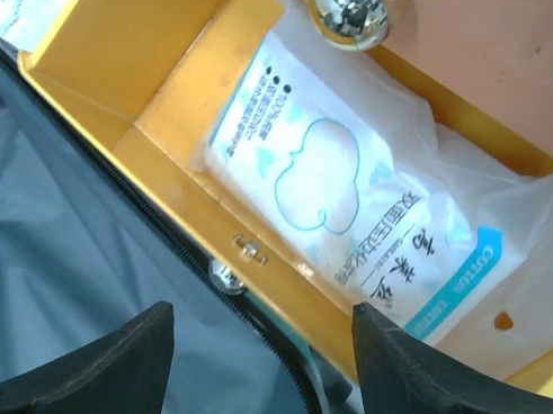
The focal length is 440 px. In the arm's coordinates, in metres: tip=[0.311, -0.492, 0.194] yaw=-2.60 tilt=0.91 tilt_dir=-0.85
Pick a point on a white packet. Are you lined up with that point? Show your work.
White packet: at (403, 214)
Going straight down, the gripper lands at: (271, 306)
Error right in the image ≈ 0.045 m
Error up in the image ≈ 0.031 m
Image right, in the arm's axes = (cos(yaw), sin(yaw)) = (cos(-2.60), sin(-2.60)) = (-0.857, -0.516)
Image up, in the arm's axes = (-sin(yaw), cos(yaw)) = (0.516, -0.857)
Move = error right × image right + error up × image up = 0.045 × (-0.857, -0.516) + 0.031 × (0.516, -0.857) = (-0.023, -0.050) m
New position = tip + move = (0.311, -0.492) + (-0.023, -0.050) = (0.288, -0.542) m
Distance to move = √((-0.023)² + (-0.050)²) = 0.055 m
Lined up (within 0.02 m)? 0.055 ≥ 0.02, so no
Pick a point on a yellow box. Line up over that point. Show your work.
Yellow box: at (142, 60)
Going straight down, the gripper lands at: (271, 306)
Error right in the image ≈ -0.069 m
Error up in the image ≈ 0.109 m
Image right, in the arm's axes = (cos(yaw), sin(yaw)) = (cos(-2.60), sin(-2.60)) = (-0.857, -0.516)
Image up, in the arm's axes = (-sin(yaw), cos(yaw)) = (0.516, -0.857)
Move = error right × image right + error up × image up = -0.069 × (-0.857, -0.516) + 0.109 × (0.516, -0.857) = (0.115, -0.058) m
New position = tip + move = (0.311, -0.492) + (0.115, -0.058) = (0.426, -0.550) m
Distance to move = √(0.115² + (-0.058)²) = 0.129 m
Lined up to begin with (within 0.02 m)? 0.129 ≥ 0.02, so no
